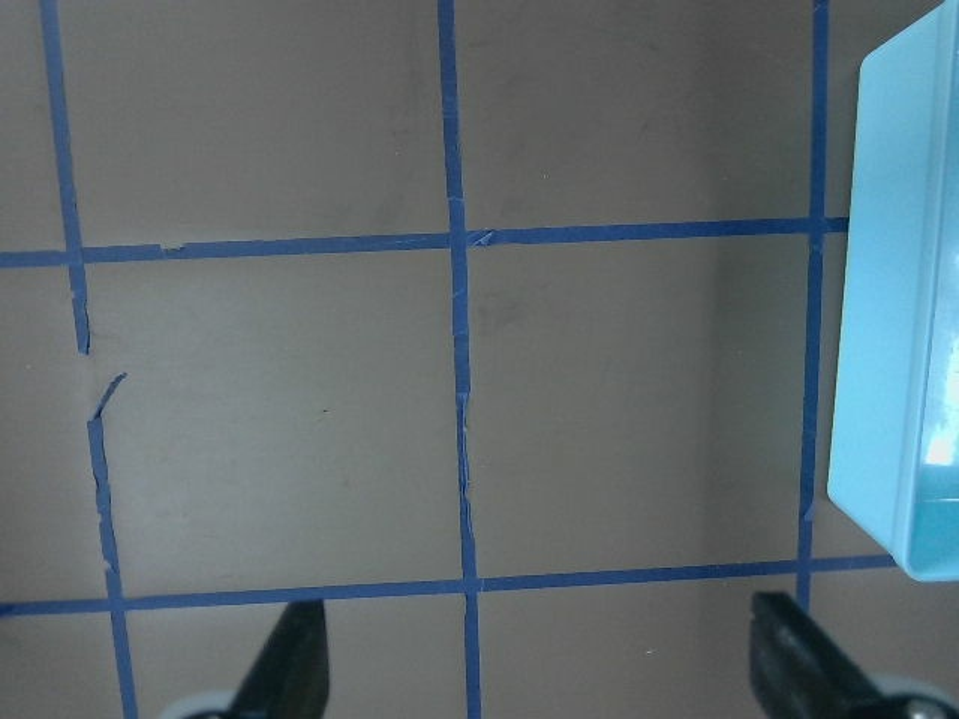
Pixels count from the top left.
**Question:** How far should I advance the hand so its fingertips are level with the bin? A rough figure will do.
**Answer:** 0.27 meters

